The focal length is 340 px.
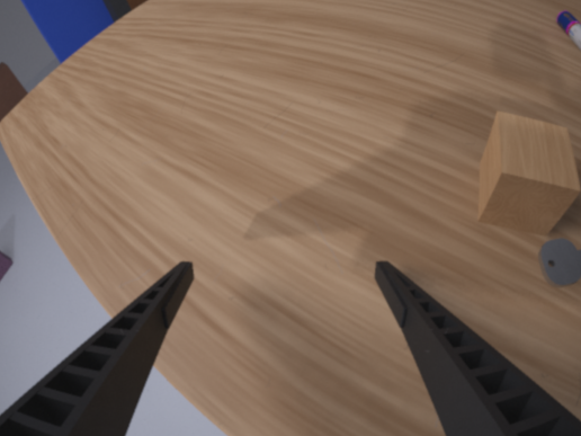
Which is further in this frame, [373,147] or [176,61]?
[176,61]

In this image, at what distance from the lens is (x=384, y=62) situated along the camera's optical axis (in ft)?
0.76

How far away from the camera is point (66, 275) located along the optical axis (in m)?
1.32

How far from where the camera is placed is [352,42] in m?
0.26

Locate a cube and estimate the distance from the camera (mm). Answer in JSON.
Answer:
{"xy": [526, 175], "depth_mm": 116}

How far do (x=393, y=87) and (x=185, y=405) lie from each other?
3.606 ft

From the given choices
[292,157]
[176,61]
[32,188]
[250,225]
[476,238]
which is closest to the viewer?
[476,238]

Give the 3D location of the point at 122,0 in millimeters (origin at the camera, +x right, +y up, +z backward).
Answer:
(-768, 977, -1172)

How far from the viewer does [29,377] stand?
106.4 centimetres

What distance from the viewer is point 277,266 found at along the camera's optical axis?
162 millimetres

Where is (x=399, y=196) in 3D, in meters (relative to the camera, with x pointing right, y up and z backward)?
(0.057, 0.011, -0.169)

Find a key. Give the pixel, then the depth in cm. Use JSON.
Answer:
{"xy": [568, 260], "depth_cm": 12.6}

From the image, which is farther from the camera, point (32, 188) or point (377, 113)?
point (32, 188)

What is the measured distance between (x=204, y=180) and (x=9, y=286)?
1.90 meters

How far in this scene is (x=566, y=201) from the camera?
0.11 meters

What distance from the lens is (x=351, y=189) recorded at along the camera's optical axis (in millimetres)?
177

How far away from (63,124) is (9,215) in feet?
6.89

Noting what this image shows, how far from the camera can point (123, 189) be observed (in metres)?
0.21

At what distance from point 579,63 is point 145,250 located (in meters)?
0.38
